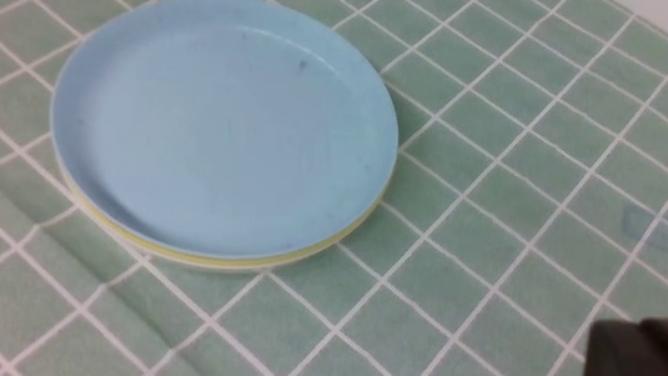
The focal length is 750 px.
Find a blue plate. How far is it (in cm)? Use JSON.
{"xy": [226, 130], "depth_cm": 43.8}
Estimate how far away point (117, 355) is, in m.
0.353
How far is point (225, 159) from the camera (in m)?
0.426
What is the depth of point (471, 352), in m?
0.386
